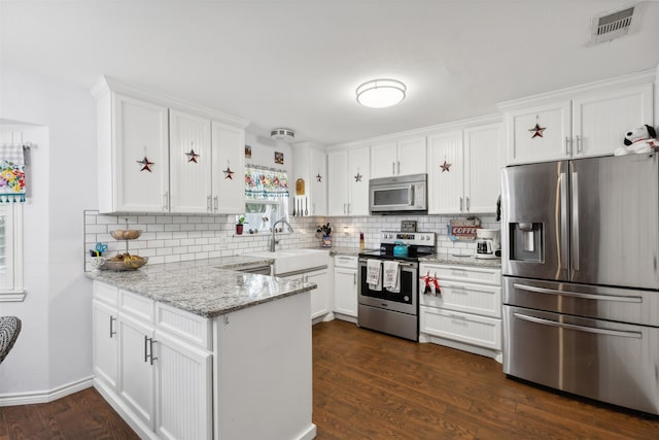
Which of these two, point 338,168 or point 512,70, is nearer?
point 512,70

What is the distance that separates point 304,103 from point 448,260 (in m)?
2.10

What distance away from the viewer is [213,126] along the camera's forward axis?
301 cm

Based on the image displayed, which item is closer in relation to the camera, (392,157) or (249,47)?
(249,47)

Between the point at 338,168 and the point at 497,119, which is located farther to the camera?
the point at 338,168

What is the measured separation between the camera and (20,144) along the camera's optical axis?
225 centimetres

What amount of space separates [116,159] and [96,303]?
1.12 meters

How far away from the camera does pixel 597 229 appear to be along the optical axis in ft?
7.35

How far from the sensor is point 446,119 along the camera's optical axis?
10.8ft

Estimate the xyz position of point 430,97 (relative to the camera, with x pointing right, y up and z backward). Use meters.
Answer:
(0.88, 1.06, -2.70)

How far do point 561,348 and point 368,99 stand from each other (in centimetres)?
241

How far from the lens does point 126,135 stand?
7.98ft

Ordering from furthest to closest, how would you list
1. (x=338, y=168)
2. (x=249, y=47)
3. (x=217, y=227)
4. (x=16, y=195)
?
(x=338, y=168) → (x=217, y=227) → (x=16, y=195) → (x=249, y=47)

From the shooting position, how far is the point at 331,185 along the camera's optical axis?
442cm

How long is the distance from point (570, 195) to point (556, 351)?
1.20m

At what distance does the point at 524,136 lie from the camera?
273 cm

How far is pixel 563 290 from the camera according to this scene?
2355mm

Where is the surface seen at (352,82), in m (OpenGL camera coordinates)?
(0.18, 1.05, -2.39)

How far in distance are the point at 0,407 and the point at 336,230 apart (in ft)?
12.2

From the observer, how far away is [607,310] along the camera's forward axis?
2.21m

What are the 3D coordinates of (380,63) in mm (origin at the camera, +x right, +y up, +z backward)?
(343, 1053, -2100)

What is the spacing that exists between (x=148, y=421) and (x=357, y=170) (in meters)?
3.30

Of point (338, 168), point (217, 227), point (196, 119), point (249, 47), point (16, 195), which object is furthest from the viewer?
point (338, 168)
